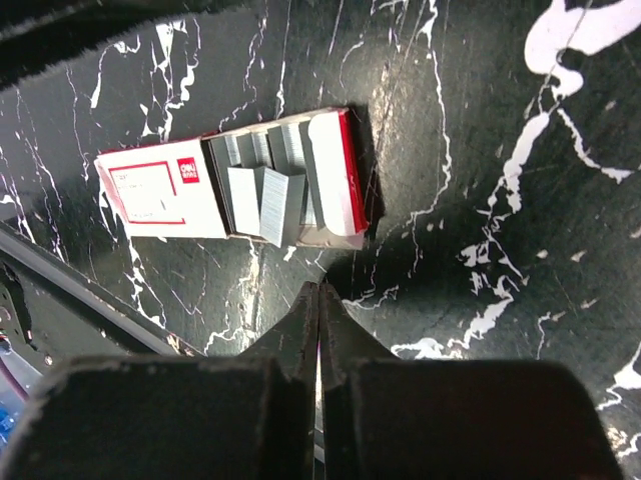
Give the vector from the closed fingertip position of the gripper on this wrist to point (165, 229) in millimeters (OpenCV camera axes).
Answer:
(-67, -26, 21)

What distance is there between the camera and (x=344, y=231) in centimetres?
12.4

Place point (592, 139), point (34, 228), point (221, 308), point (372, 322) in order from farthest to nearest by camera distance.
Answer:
point (34, 228) → point (221, 308) → point (372, 322) → point (592, 139)

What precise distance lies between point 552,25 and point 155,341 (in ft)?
0.87

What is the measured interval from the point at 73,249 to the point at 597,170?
0.28 metres

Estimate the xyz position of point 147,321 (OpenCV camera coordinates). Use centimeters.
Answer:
(-11.1, 4.9, 24.6)

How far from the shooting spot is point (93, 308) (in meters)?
0.28

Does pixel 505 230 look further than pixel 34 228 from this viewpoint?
No

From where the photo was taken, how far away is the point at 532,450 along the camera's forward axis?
30 millimetres

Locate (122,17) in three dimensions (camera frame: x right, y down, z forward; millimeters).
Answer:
(-48, -54, 92)

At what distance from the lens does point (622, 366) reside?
0.356 ft

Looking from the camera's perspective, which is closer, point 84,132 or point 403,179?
point 403,179

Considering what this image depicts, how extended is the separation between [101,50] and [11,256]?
23.9 centimetres

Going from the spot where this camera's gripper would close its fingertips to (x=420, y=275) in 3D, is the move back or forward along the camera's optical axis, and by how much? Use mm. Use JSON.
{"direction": "back", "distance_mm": 19}

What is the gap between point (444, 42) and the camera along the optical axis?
0.10 metres

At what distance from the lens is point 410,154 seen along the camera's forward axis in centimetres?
11.6

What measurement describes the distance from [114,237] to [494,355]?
7.82 inches

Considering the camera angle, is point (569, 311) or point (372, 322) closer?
point (569, 311)

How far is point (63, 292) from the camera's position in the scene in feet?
0.97

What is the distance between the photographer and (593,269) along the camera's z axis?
103 mm

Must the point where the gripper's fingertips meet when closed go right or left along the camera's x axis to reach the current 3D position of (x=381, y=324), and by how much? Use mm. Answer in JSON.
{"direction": "right", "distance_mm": 23}

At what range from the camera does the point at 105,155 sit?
0.17m

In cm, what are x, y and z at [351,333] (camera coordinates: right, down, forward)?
(0.6, 2.2, 9.5)

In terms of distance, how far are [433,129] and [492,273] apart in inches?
1.82

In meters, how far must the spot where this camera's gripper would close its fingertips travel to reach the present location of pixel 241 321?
0.06

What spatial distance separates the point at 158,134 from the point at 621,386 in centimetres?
18.7

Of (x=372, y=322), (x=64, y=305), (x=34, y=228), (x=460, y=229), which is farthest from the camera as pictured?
(x=64, y=305)
